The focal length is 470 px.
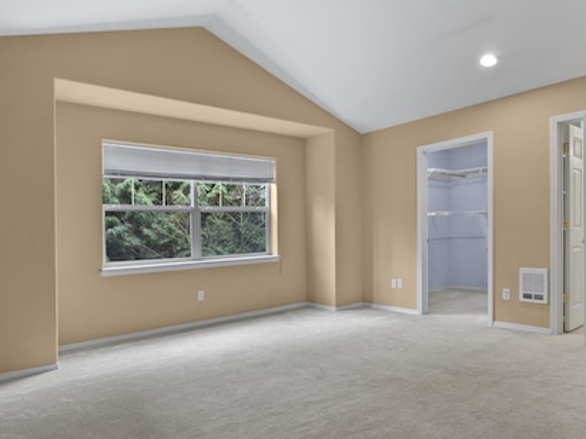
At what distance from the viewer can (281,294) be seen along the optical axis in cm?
615

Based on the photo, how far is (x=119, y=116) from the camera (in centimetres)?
484

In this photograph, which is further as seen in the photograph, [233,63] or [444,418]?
[233,63]

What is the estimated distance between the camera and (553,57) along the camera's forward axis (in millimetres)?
4286

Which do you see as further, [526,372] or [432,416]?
[526,372]

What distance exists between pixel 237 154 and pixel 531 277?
11.6 feet

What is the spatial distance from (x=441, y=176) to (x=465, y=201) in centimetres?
63

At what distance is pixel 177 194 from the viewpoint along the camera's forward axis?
5329 mm

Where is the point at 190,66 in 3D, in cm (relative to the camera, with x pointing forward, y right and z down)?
(471, -101, -150)

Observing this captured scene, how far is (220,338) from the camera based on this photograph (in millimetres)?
4670

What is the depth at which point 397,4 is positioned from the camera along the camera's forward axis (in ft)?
13.3

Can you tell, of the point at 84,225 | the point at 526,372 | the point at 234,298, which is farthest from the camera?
the point at 234,298

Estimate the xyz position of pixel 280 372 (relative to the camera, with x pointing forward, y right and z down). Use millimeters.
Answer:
(3496, -95, 1153)

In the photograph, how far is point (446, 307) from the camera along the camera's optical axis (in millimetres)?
6262

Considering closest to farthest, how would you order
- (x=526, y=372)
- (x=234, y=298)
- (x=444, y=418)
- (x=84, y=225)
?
(x=444, y=418)
(x=526, y=372)
(x=84, y=225)
(x=234, y=298)

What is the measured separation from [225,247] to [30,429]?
11.0 feet

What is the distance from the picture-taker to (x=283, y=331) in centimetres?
493

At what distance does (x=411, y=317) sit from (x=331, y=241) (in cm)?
138

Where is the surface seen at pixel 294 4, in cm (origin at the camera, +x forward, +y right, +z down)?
(428, 1, -191)

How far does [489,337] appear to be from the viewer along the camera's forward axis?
4522 mm

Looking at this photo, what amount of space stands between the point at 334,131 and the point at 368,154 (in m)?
0.64

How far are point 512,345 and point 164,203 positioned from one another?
3.79 m

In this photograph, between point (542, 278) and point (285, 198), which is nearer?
point (542, 278)
